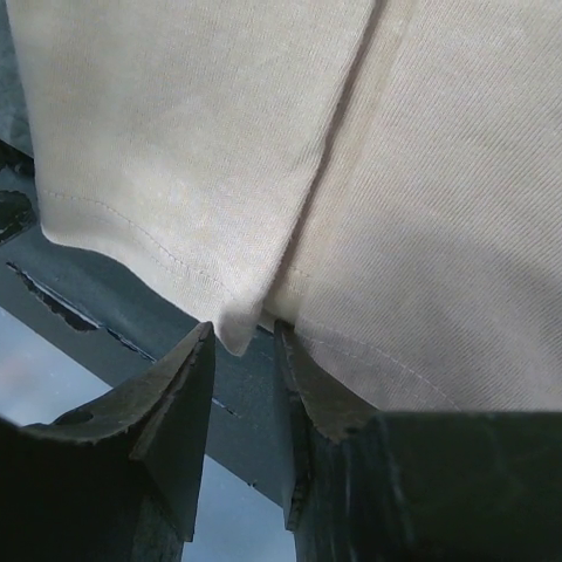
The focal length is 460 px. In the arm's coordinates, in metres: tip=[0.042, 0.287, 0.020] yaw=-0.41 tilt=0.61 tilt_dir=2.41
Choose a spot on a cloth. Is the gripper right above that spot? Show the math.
Cloth: at (391, 175)
Where the gripper would land: (242, 335)
Gap right in the image ≈ 0.034 m
Gap up in the image ≈ 0.062 m
Image right, in the arm's axes = (cos(yaw), sin(yaw)) = (cos(-0.41), sin(-0.41)) = (0.917, -0.399)
Image up, in the arm's axes = (-sin(yaw), cos(yaw)) = (0.399, 0.917)
Move = gap right × image right + gap up × image up = 0.034 × (0.917, -0.399) + 0.062 × (0.399, 0.917) = (0.056, 0.043) m
Goal = tip + move = (0.042, 0.287) + (0.056, 0.043) = (0.098, 0.330) m
Length of the move = √(0.056² + 0.043²) = 0.071 m
Lined up (within 0.02 m)? 0.071 ≥ 0.02, so no
